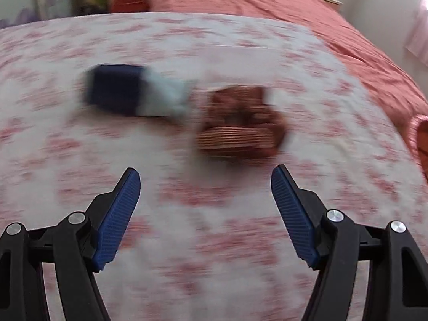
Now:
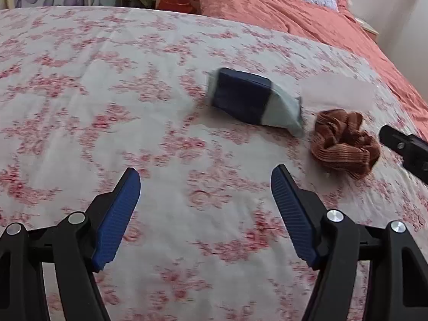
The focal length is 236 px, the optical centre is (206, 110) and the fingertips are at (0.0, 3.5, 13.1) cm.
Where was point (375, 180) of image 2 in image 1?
[294, 163]
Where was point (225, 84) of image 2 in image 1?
[100, 80]
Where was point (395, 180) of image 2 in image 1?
[327, 159]
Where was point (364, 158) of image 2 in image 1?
[263, 139]
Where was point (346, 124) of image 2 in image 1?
[242, 101]
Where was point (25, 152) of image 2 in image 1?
out of view
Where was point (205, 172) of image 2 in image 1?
[74, 171]
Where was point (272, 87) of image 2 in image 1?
[144, 75]
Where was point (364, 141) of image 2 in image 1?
[264, 119]
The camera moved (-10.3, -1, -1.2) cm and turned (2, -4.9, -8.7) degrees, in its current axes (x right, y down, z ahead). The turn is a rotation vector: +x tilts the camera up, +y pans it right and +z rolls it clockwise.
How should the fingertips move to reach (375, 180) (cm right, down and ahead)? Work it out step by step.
In image 1: (294, 163)
Lens distortion: too large to triangulate
Depth ≈ 21.6 cm
Right of the camera ≈ 19.8 cm
Down from the camera ≈ 8.2 cm
From the fingertips = (right, down, depth) - fingertips = (19.8, 8.2, 21.6) - (0.0, 3.5, 13.1) = (19.8, 4.7, 8.5) cm
Would closing now pinch that exact spot? no
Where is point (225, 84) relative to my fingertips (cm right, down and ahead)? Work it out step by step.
In image 1: (100, 80)
Lens distortion: too large to triangulate
Depth ≈ 23.4 cm
Right of the camera = (x - centre x) · depth / focal length = (225 - 206) · 23.4 / 236 = 1.9 cm
Down from the camera = (y - centre y) · depth / focal length = (84 - 110) · 23.4 / 236 = -2.6 cm
From the fingertips = (right, down, depth) - fingertips = (1.9, -2.6, 23.4) - (0.0, 3.5, 13.1) = (1.9, -6.1, 10.3) cm
Would closing now pinch that exact spot? no
